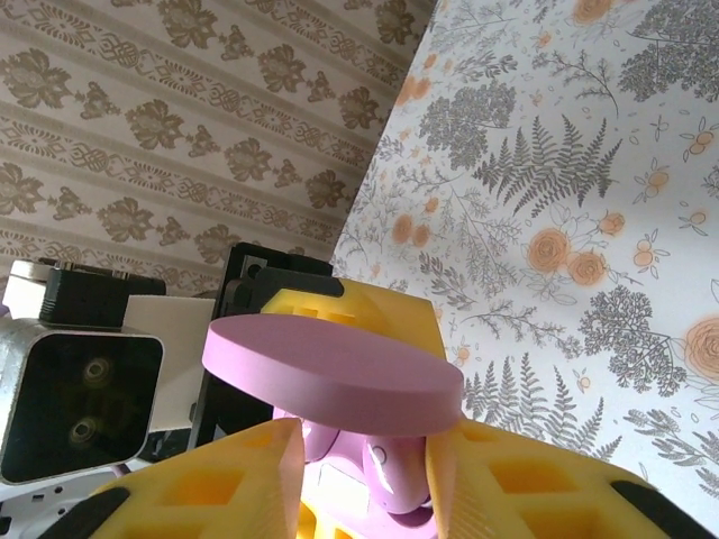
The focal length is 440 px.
[request] need distance point column 160, row 124 to the lid at pixel column 338, row 376
a. 0.16 m
b. 0.63 m
c. 0.32 m
[reply] b.
[request] If I drew a straight line from point column 315, row 107 to the earbud at pixel column 399, row 484, how long would it be?
a. 0.66 m
b. 3.98 m
c. 2.19 m
d. 1.20 m
[reply] a.
[request] what depth is the lid at pixel column 338, row 376 at
a. 0.14 m
b. 0.04 m
c. 0.27 m
d. 0.08 m
[reply] d.
[request] Of point column 671, row 473 and the earbud at pixel column 399, row 484, which has the smaller depth?
a. the earbud at pixel column 399, row 484
b. point column 671, row 473
[reply] a.
